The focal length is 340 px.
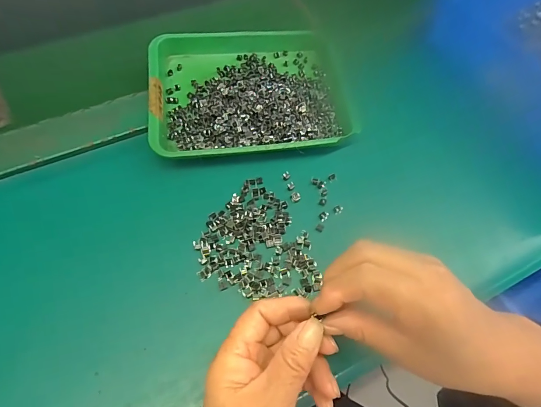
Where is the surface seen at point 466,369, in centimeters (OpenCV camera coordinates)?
(11.1, 9.4, 19.3)

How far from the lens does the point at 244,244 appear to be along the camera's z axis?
0.30 metres

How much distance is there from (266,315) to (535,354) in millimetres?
164

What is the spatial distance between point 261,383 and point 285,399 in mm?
16

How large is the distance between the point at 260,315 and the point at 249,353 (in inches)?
0.92

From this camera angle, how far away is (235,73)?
39.8 cm

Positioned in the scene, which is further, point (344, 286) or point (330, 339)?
point (330, 339)

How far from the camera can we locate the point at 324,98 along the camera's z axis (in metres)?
0.39

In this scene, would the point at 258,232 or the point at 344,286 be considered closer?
the point at 344,286

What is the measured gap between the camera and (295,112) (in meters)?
0.37

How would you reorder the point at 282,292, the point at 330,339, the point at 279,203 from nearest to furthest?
1. the point at 330,339
2. the point at 282,292
3. the point at 279,203

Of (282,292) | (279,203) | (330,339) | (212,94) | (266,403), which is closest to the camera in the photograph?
(266,403)

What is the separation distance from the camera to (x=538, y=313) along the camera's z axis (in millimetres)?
1041

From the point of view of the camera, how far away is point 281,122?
1.172 ft

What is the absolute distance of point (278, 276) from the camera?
295mm

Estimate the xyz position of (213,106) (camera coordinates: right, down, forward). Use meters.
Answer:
(-0.061, -0.104, 0.367)

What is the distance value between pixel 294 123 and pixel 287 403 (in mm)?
262

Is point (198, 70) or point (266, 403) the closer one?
point (266, 403)

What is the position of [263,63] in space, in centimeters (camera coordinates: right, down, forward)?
(-0.9, -16.7, 40.8)

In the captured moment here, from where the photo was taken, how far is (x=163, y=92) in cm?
37.7

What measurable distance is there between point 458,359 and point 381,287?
2.39 inches

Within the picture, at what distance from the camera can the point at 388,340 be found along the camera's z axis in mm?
203

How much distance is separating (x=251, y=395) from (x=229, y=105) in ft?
0.90
